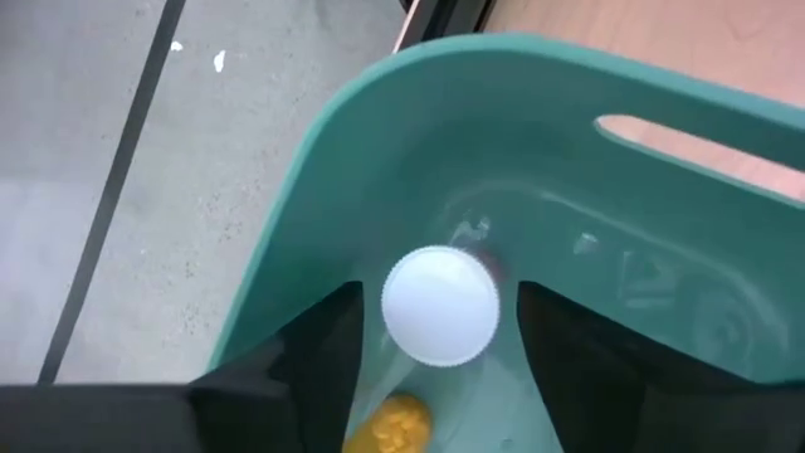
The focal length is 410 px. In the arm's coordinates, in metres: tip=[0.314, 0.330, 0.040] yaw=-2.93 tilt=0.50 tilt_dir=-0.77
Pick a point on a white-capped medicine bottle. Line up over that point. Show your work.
White-capped medicine bottle: pixel (439, 306)
Going straight down, the gripper lands at: (443, 301)
Offset right in the image ≈ 0.005 m
Offset up in the image ≈ 0.002 m
Image right, in the arm's axes = (cos(yaw), sin(yaw)) = (cos(-2.93), sin(-2.93)) = (-0.978, -0.210)
Image up, in the arm's axes = (-sin(yaw), cos(yaw)) = (0.210, -0.978)
Move = offset right × image right + offset up × image up = 0.005 × (-0.978, -0.210) + 0.002 × (0.210, -0.978) = (-0.004, -0.003) m
Target = tip + move = (0.314, 0.330) + (-0.004, -0.003) = (0.310, 0.327) m
Length of the move = √((-0.004)² + (-0.003)²) = 0.005 m
Already lined up (within 0.02 m)? 0.005 < 0.02, so yes
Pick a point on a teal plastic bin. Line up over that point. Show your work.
Teal plastic bin: pixel (376, 164)
Going straight down, the gripper lands at: (443, 301)
Offset right in the image ≈ -0.011 m
Offset up in the image ≈ 0.033 m
Image right, in the arm's axes = (cos(yaw), sin(yaw)) = (cos(-2.93), sin(-2.93)) = (-0.978, -0.210)
Image up, in the arm's axes = (-sin(yaw), cos(yaw)) = (0.210, -0.978)
Move = offset right × image right + offset up × image up = -0.011 × (-0.978, -0.210) + 0.033 × (0.210, -0.978) = (0.018, -0.030) m
Target = tip + move = (0.314, 0.330) + (0.018, -0.030) = (0.332, 0.300) m
Length of the move = √(0.018² + (-0.030)²) = 0.035 m
Already lined up (within 0.02 m)? 0.035 ≥ 0.02, so no
